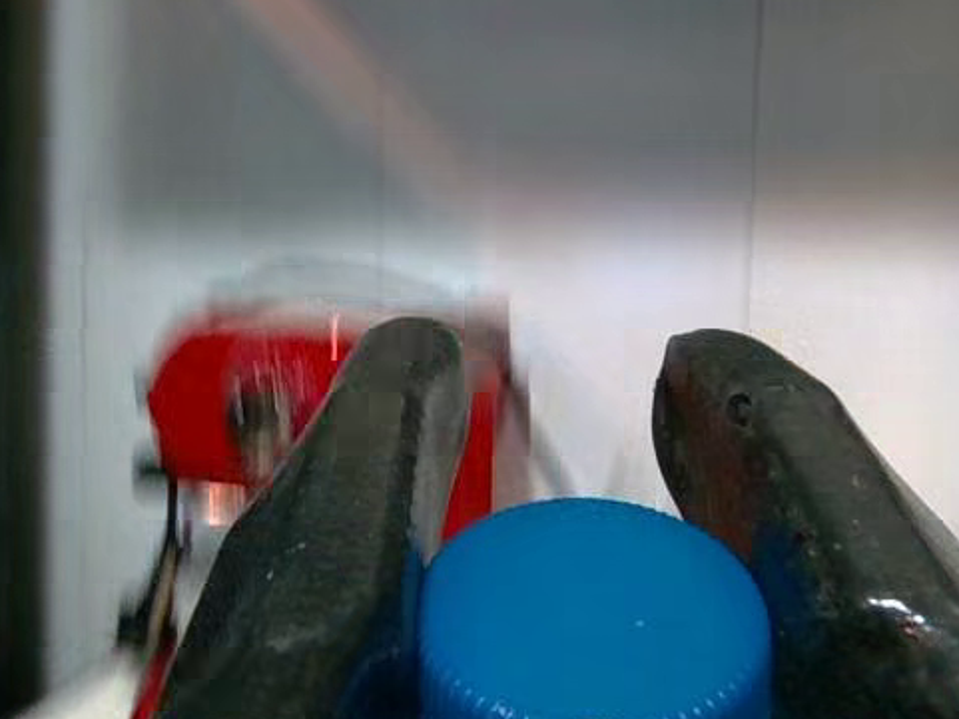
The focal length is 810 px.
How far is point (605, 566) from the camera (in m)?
0.07
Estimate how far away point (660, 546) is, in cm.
6.8
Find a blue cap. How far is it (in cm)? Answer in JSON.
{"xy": [597, 636], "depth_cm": 6.0}
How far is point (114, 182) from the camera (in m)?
0.73
